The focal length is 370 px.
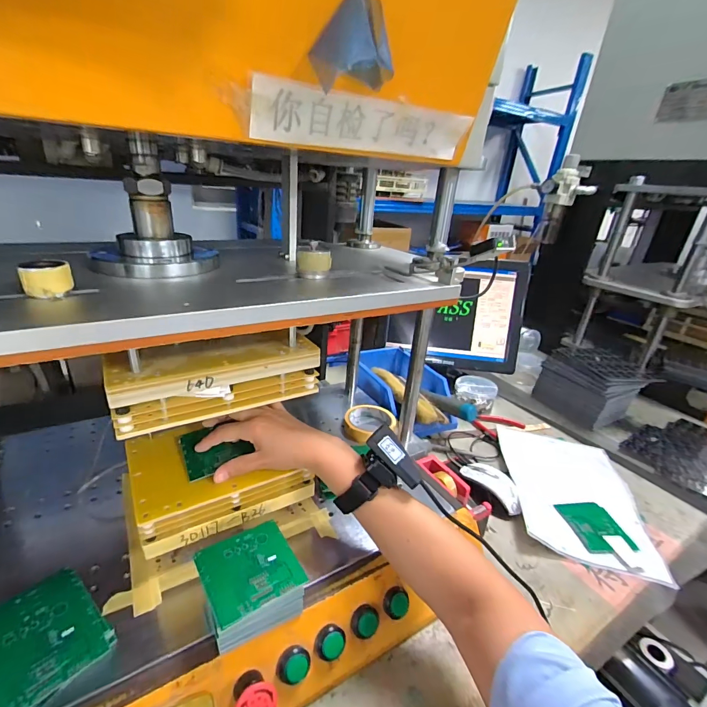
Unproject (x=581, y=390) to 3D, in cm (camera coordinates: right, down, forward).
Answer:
(52.3, 8.7, 88.7)

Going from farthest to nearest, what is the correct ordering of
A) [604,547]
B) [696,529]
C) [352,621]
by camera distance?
[696,529]
[604,547]
[352,621]

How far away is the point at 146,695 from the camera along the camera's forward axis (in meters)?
0.301

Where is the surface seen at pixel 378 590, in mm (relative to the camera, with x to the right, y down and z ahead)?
(28, 271, 425)

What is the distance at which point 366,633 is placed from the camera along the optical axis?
397 mm

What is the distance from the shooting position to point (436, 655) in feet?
1.406

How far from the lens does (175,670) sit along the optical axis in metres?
0.318

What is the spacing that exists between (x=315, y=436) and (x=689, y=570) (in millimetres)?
614

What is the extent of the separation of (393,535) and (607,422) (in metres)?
0.738

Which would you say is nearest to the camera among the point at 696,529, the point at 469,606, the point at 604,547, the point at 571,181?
the point at 469,606

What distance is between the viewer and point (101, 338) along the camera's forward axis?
0.287 meters

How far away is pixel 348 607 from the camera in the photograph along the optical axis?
0.401 m

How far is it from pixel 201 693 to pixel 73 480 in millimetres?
330

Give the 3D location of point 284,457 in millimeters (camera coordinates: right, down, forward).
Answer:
(-79, 118, 417)

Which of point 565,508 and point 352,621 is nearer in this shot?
point 352,621

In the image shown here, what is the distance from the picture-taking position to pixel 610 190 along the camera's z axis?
39.66 inches

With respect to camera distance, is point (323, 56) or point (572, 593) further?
point (572, 593)

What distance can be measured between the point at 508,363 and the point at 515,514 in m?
0.424

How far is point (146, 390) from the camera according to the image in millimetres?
312

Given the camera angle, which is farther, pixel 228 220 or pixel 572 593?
pixel 228 220

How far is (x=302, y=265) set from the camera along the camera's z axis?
41.2cm

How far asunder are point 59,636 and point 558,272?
1.293 meters

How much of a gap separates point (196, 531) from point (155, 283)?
0.891 feet
